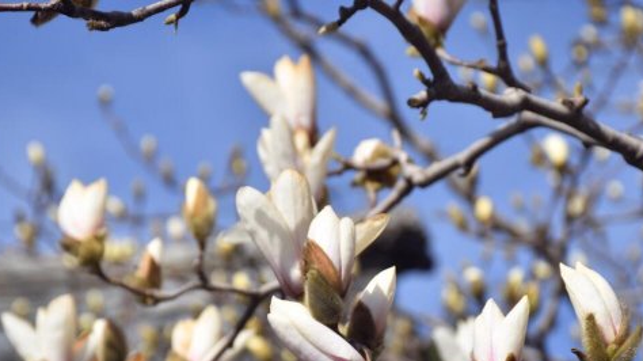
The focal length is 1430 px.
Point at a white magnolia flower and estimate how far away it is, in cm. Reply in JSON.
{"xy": [280, 225], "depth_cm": 73.1}
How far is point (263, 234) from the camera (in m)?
0.733
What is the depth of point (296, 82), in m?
0.925
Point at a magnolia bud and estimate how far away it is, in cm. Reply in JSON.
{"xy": [200, 209], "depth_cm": 90.5}
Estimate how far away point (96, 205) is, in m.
0.903
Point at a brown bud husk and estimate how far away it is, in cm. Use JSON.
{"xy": [612, 350], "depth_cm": 67.1}
